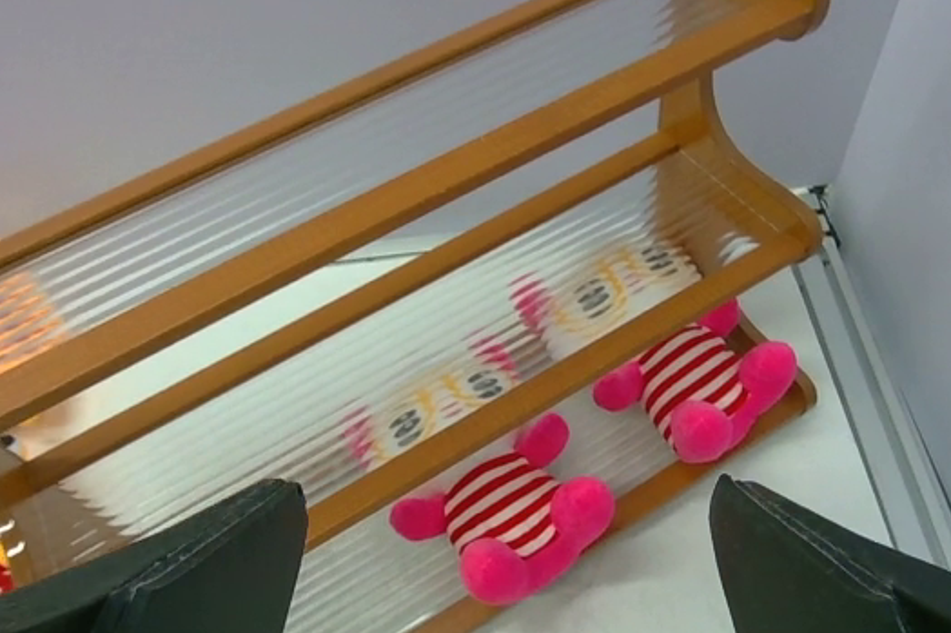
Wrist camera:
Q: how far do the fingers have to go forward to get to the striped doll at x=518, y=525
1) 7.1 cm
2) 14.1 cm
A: 2)
